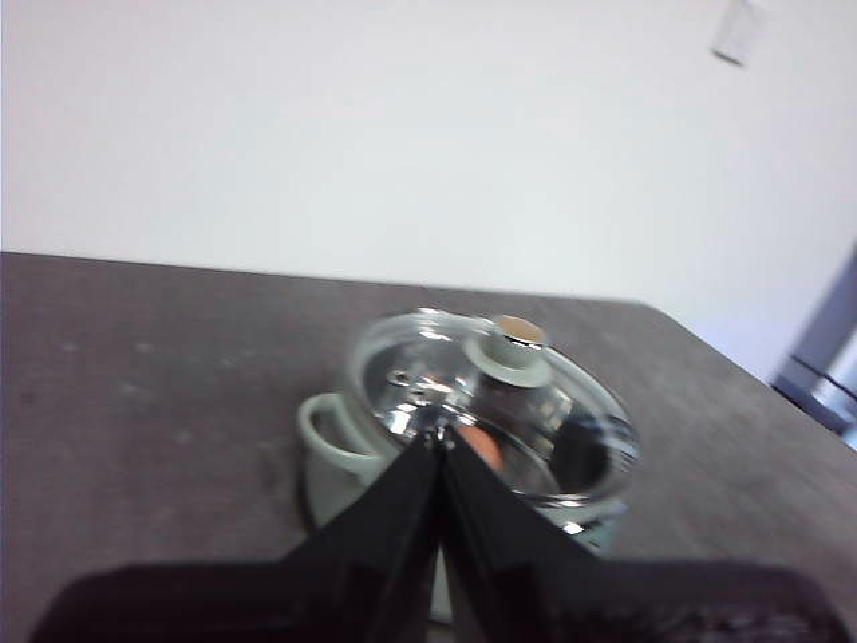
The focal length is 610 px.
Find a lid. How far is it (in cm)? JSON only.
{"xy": [537, 415], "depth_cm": 52.9}
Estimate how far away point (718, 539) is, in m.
0.620
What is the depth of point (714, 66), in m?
0.997
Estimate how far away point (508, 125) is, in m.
0.892
